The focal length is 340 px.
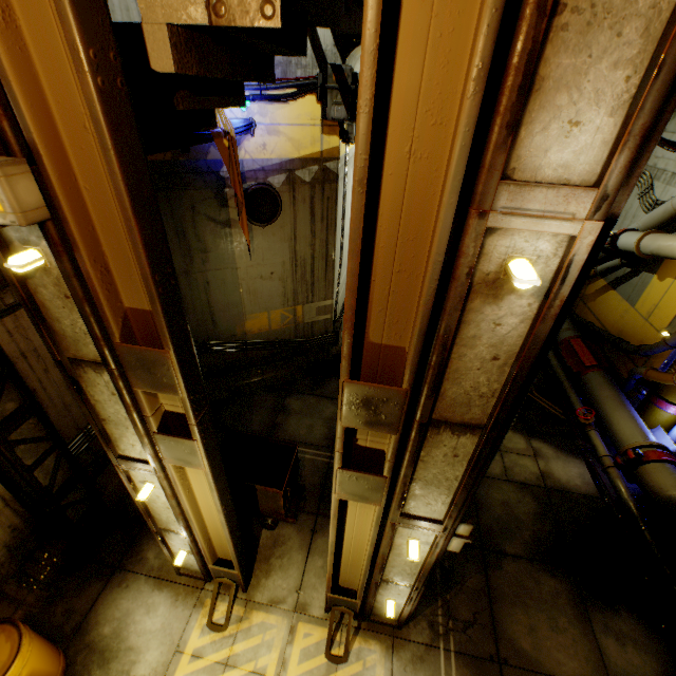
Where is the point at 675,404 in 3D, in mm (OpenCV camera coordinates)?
(7605, 1488, 7617)

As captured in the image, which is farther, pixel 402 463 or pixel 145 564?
pixel 145 564

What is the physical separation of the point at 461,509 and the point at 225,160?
552 centimetres

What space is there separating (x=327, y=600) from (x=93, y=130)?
581cm

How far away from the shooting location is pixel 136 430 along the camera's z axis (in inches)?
127

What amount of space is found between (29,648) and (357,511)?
4162mm

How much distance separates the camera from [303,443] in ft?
25.1

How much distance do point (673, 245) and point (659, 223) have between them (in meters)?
1.77

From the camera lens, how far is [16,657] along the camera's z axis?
375 centimetres

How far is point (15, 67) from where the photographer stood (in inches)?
64.4

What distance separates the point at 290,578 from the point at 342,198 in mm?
7692

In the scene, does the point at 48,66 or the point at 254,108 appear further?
the point at 254,108

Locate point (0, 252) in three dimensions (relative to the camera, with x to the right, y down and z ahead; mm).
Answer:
(-2285, -576, 2289)

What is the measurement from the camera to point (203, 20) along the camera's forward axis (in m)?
2.04

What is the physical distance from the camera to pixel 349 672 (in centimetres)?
464

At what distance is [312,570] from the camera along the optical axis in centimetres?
560

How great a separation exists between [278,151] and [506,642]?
890cm

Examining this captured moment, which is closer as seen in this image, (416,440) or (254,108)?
(416,440)

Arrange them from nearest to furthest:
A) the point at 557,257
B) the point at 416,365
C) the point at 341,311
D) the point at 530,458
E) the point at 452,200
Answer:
the point at 452,200 < the point at 557,257 < the point at 416,365 < the point at 530,458 < the point at 341,311

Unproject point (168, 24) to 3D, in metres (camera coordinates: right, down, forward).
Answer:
(-1.05, -1.95, 2.10)

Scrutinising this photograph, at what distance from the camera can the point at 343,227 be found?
858cm

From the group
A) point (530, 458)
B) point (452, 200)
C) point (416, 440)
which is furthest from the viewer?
point (530, 458)

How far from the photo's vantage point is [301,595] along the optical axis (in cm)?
532
